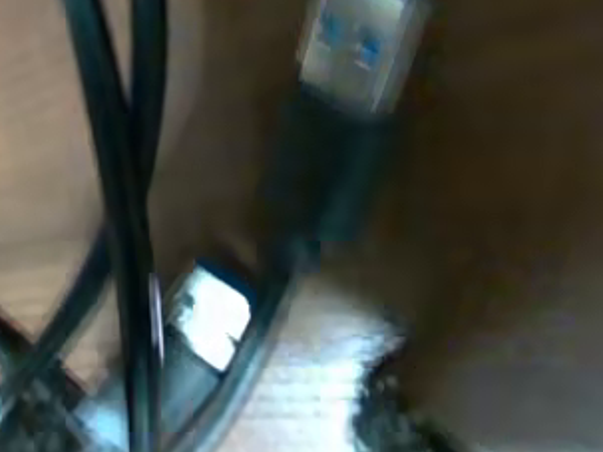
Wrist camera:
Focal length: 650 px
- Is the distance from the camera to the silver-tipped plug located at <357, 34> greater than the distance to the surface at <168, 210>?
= No.
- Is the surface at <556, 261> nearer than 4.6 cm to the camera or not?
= No.
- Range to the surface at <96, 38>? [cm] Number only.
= 8.5
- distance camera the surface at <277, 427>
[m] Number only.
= 0.108
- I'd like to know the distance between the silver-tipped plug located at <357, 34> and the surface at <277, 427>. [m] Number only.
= 0.064
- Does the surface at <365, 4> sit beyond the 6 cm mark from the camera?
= Yes.
